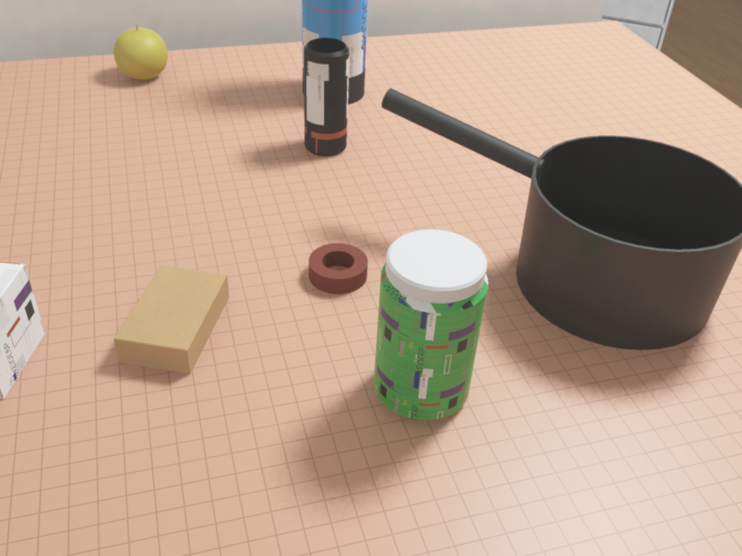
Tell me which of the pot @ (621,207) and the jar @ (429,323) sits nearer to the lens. The jar is in front.
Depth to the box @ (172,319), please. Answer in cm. 67.6 cm.
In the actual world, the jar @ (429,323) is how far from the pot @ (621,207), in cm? Around 37.5 cm.
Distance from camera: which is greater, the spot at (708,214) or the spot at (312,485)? The more distant is the spot at (708,214).
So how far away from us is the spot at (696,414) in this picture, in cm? Somewhere near 65.5 cm.
